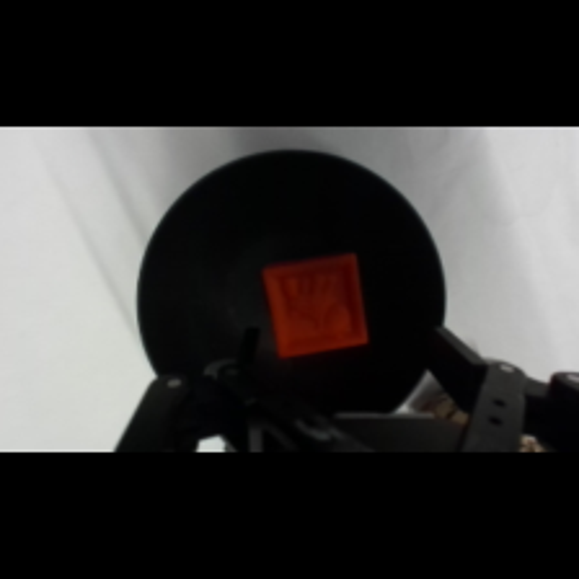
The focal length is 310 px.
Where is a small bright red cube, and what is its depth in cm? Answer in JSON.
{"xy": [316, 306], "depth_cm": 19.1}
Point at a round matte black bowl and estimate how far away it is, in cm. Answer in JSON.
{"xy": [195, 259], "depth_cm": 21.1}
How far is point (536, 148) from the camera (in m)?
0.219
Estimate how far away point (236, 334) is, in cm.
23.8
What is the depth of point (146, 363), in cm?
24.8
